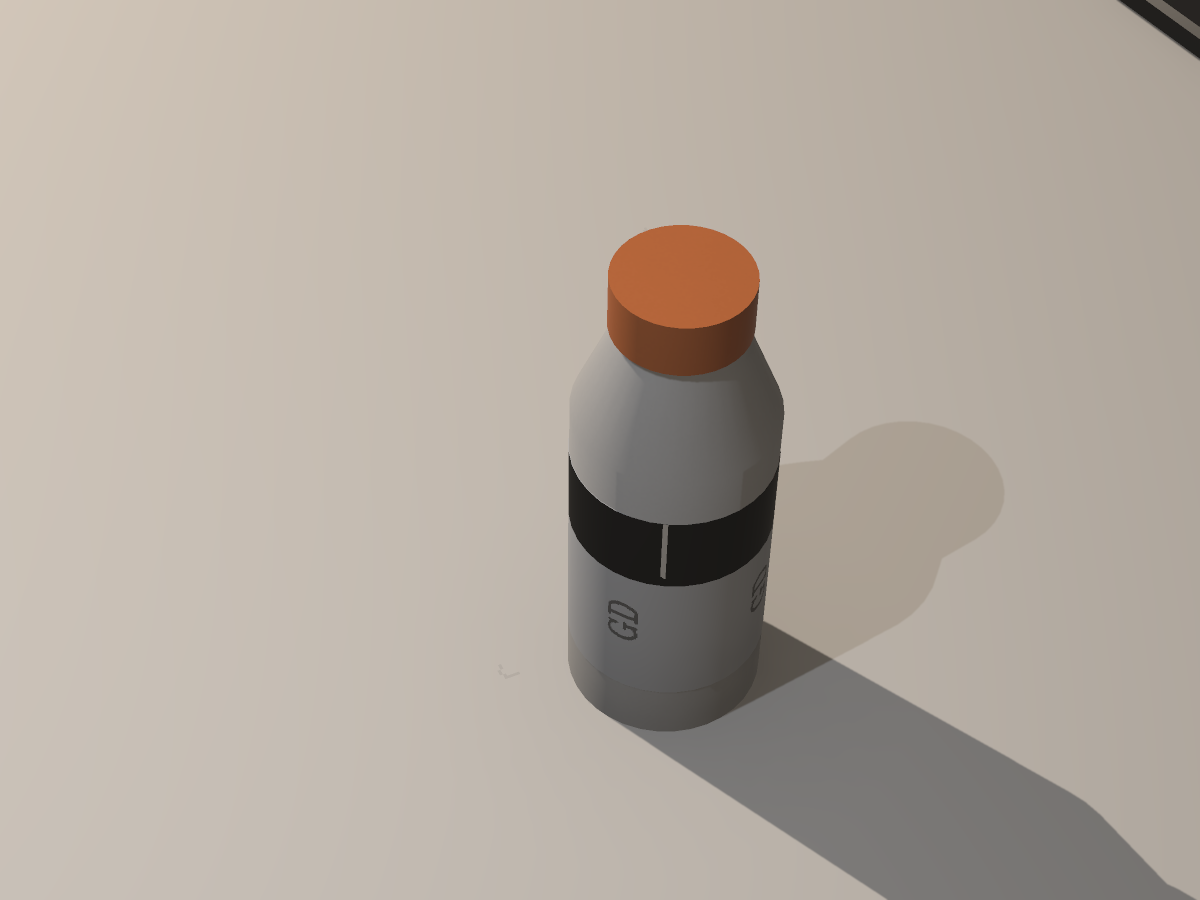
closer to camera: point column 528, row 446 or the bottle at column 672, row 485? That's the bottle at column 672, row 485.
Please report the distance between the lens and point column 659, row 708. I'd say 0.523 m.
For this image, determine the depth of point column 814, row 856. Somewhere near 0.507 m.
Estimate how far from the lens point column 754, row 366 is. That's 0.468 m.
